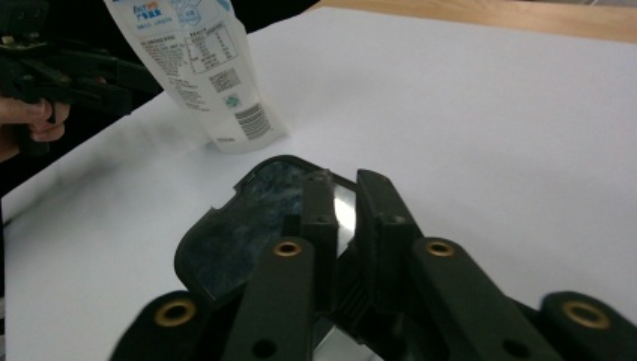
Q1. Depth to the surface at column 458, row 209, please.
A1. It's about 8.1 inches away.

Q2. What is the depth value of the pouch located at column 206, row 74?
A2. 9.5 inches or so.

Q3. Check: the surface at column 388, row 163 nearer than 20 inches to camera?
A3. yep

Q4. Find the distance between the surface at column 352, row 81 and the camera.
A4. I'd say 13.3 inches.

Q5. Which is nearer to us in this shot, the surface at column 522, row 89 or the lid located at column 241, row 226?
A5. It looks like the lid located at column 241, row 226 is nearer.

Q6. Work out how far the surface at column 522, row 89 is from the lid located at column 241, row 226.
A6. 9.7 inches

Q7. Depth of the surface at column 510, row 274 from the viewer?
A7. About 6.8 inches.

Q8. Say the depth of the surface at column 490, row 134.
A8. Its depth is about 9.4 inches.

